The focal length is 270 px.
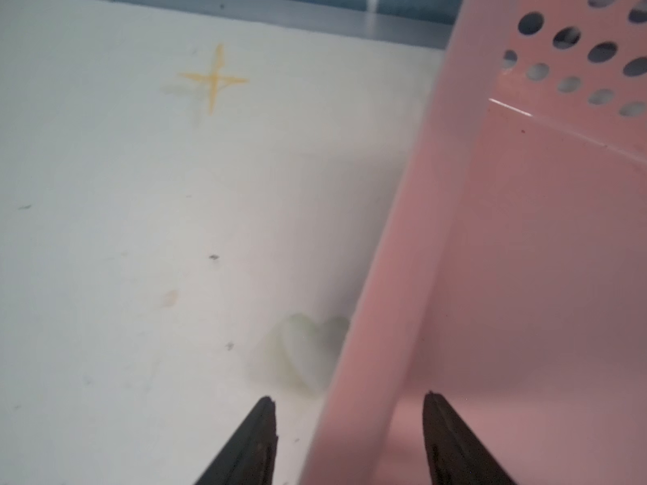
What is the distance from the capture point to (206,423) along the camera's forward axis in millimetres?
122

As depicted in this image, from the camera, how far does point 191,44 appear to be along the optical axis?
15.8 cm

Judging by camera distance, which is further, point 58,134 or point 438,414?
point 58,134

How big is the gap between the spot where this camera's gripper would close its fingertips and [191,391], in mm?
75

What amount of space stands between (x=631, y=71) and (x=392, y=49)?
0.105m

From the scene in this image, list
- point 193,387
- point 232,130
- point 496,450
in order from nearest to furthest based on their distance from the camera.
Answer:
point 496,450, point 193,387, point 232,130

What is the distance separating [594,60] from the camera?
0.332 feet

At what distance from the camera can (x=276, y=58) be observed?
0.505 ft

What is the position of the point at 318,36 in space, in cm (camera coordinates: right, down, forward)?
(-0.2, -10.6, 15.4)

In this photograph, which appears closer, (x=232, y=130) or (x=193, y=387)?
(x=193, y=387)

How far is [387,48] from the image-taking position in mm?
153

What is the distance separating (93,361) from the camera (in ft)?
0.425

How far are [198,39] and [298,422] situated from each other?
0.622 ft

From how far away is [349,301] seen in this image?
127mm

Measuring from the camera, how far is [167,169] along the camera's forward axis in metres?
0.144

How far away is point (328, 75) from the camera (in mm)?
151

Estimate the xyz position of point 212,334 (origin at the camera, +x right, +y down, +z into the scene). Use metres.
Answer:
(-0.050, 0.040, 0.129)

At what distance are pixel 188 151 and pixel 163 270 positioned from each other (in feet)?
0.186

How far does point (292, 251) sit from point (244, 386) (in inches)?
2.39

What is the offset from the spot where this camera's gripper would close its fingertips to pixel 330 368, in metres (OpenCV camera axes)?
(-0.005, 0.000, 0.030)

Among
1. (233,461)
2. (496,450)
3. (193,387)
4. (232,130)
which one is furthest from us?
(232,130)

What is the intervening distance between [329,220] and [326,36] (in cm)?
9.8

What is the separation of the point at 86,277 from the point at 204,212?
60 millimetres

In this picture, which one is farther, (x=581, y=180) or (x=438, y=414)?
(x=581, y=180)

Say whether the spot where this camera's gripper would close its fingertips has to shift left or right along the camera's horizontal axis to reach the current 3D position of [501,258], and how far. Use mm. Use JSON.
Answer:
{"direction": "right", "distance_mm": 70}

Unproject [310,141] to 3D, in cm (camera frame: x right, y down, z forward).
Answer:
(-0.6, -4.8, 14.3)

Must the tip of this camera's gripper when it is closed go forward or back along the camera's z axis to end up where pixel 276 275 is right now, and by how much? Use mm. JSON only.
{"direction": "forward", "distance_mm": 38}
